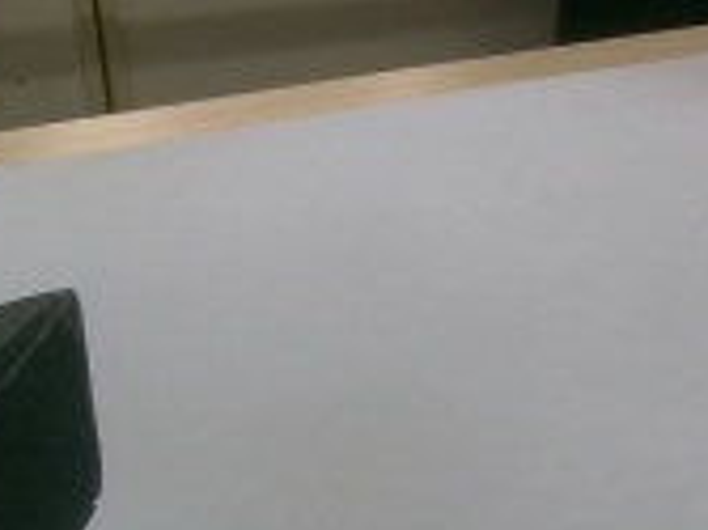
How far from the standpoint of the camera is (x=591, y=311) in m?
0.302

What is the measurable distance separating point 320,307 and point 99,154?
159mm

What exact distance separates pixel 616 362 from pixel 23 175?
255 millimetres

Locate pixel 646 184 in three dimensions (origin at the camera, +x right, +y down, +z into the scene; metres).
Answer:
(0.126, -0.035, 0.387)

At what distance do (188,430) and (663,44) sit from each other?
50.5cm

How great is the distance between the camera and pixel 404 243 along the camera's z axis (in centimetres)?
34.4

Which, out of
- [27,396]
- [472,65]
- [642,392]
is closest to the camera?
[27,396]

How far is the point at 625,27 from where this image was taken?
153.7 cm

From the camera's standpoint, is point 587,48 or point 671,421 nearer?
point 671,421

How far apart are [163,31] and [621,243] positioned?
4.347ft

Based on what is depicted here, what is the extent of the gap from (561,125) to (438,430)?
0.793ft

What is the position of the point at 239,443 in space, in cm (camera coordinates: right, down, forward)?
(-3.0, 4.7, 24.8)

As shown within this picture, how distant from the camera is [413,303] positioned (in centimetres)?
30.7

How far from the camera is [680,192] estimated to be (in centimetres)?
38.2

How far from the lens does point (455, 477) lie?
0.235m

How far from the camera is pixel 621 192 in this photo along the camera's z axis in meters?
0.382

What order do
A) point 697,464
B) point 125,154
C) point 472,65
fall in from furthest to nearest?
point 472,65
point 125,154
point 697,464

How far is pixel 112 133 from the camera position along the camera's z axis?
48.7 cm

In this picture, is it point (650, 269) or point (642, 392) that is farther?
point (650, 269)

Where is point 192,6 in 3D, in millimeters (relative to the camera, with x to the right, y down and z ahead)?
(-263, -428, 1551)

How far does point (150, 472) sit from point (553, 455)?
104 mm

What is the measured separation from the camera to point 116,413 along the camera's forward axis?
260 millimetres

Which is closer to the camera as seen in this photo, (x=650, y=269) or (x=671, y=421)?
(x=671, y=421)
